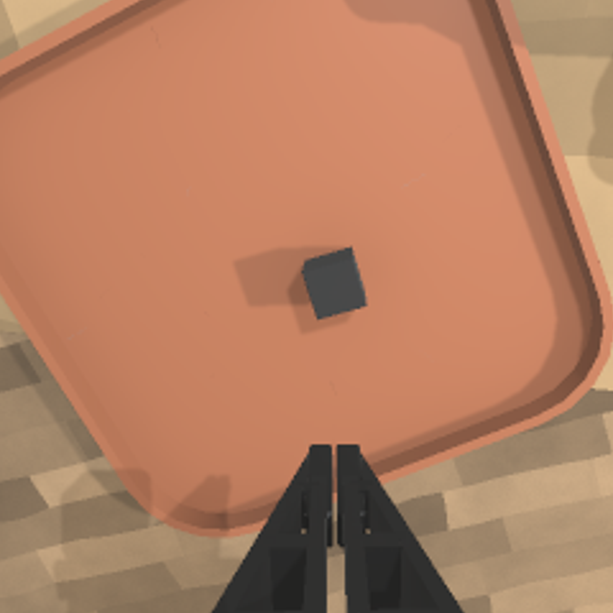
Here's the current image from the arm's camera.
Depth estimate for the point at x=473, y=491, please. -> Roughly 11.9in.
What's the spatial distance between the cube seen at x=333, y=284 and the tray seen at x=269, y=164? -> Roughly 2.5in.
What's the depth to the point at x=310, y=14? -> Roughly 8.9in.
